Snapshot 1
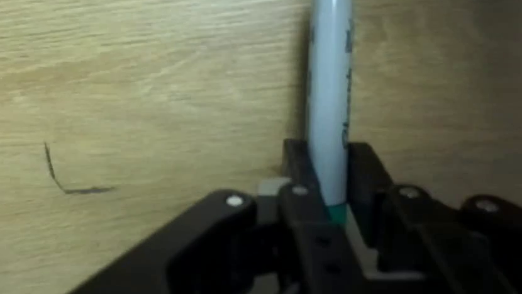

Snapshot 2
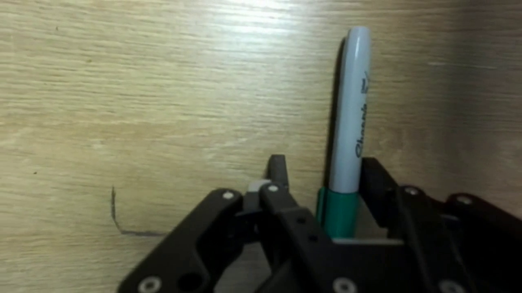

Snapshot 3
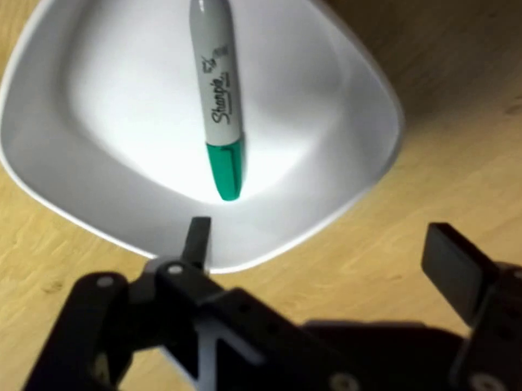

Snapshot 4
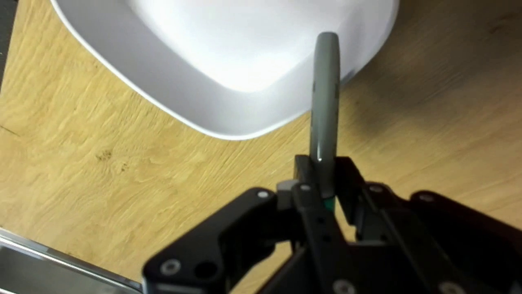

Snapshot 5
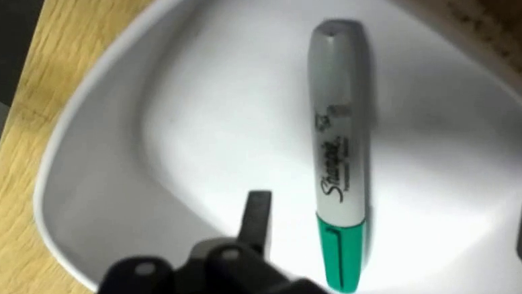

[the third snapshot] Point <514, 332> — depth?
3.5 inches
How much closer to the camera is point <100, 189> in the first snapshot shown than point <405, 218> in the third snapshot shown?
3.8 inches
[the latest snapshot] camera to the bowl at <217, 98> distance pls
8.0 inches
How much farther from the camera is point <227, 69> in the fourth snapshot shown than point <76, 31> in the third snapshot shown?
2.1 inches
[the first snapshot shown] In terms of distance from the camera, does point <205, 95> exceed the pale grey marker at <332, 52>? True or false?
true
